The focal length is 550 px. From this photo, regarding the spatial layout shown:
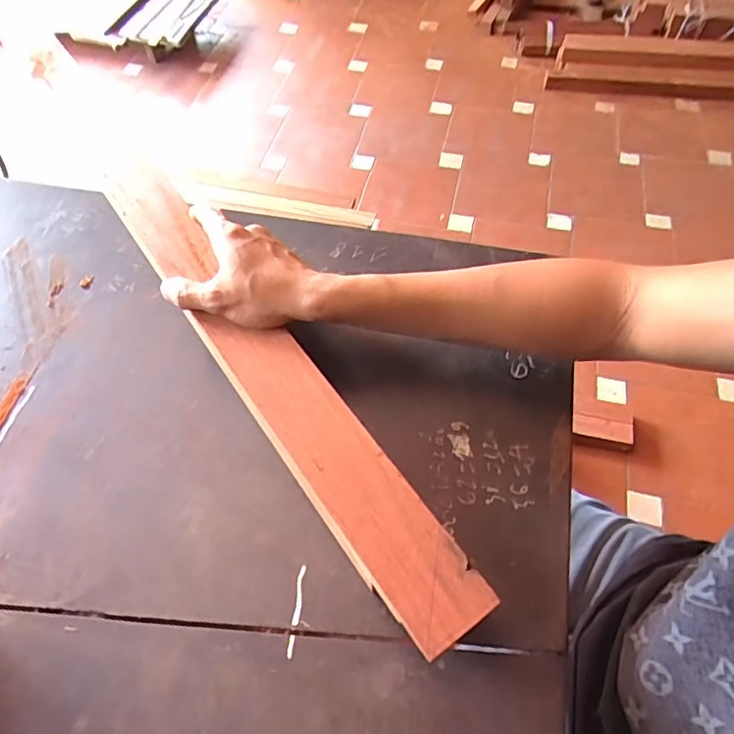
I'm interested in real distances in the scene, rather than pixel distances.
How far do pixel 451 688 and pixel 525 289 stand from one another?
10.83 inches

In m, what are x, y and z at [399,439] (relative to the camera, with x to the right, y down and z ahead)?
(0.027, 0.059, 0.451)

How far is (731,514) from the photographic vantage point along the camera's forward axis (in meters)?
1.283

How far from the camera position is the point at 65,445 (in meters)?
0.449

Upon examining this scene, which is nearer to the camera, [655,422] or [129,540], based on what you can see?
[129,540]

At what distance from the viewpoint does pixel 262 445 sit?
0.453m

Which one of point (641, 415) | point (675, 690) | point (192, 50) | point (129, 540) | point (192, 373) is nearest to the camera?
point (675, 690)

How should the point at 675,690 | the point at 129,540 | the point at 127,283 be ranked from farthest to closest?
the point at 127,283 → the point at 129,540 → the point at 675,690

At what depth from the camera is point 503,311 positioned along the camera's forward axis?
414mm

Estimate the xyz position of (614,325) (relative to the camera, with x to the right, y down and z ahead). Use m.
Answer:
(0.179, -0.030, 0.401)

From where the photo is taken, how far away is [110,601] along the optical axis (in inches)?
15.27

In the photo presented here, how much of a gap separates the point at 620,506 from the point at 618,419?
210mm

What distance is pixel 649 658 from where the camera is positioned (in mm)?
366

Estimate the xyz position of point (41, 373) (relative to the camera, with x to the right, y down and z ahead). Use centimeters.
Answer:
(-28.6, 0.6, 48.7)

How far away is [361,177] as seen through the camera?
75.59 inches

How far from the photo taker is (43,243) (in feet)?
1.865

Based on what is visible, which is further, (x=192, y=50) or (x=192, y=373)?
(x=192, y=50)

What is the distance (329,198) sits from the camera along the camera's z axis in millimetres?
1568

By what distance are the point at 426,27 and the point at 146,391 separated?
88.84 inches

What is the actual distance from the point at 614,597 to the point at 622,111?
226.2 centimetres

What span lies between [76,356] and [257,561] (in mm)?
252

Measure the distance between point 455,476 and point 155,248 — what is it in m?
0.329

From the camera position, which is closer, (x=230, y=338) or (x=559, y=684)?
(x=559, y=684)
